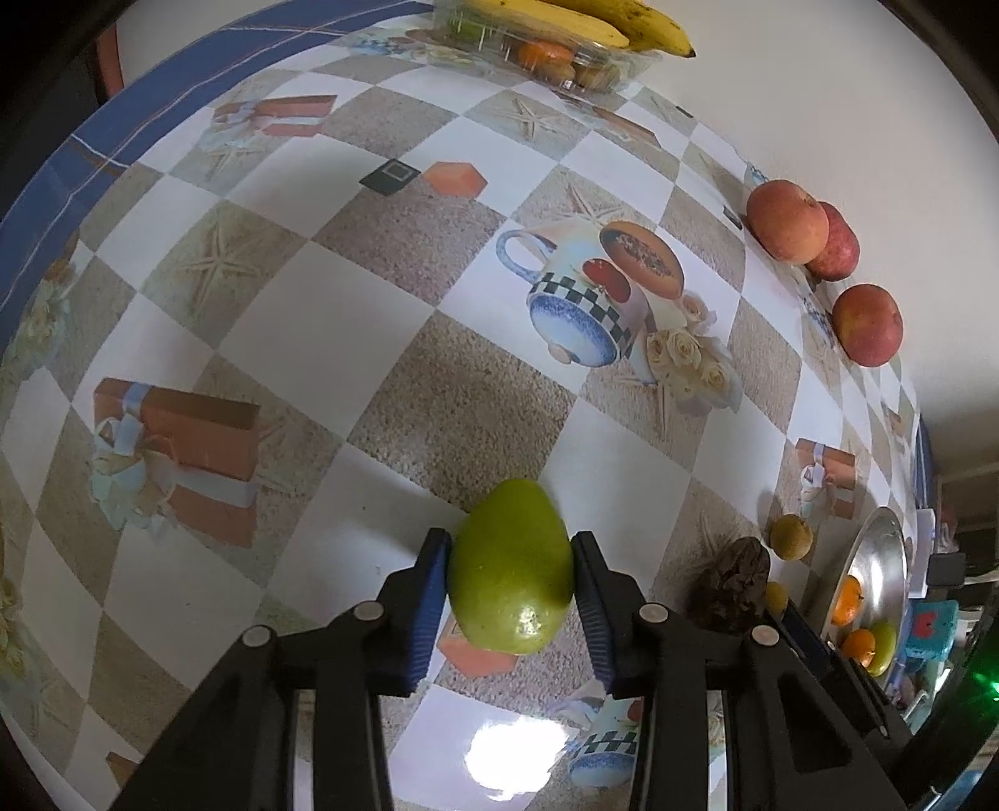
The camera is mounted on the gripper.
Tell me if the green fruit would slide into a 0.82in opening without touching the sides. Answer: no
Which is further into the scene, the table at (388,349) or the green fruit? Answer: the table
